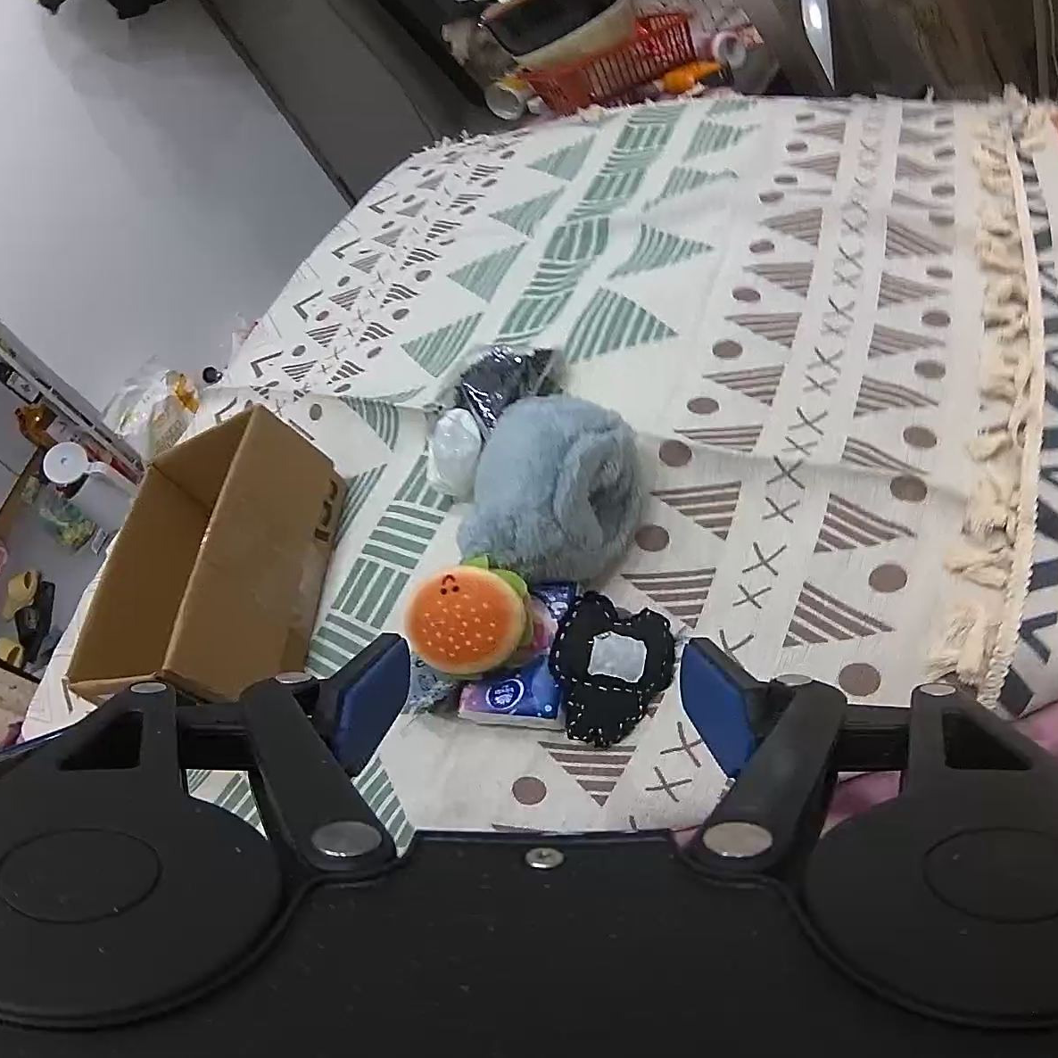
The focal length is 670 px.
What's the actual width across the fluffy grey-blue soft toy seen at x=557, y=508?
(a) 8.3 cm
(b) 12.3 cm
(a)
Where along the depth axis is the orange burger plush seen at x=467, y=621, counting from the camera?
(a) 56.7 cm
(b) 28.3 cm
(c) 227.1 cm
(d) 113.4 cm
(b)
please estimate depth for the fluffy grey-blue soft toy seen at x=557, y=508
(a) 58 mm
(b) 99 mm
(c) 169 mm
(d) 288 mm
(d)
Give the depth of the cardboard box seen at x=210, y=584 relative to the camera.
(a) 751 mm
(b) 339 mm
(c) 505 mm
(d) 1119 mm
(b)
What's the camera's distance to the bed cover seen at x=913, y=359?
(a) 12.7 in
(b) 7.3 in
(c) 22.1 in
(a)
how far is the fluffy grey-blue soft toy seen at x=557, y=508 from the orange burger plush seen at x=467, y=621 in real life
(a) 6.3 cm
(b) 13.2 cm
(a)
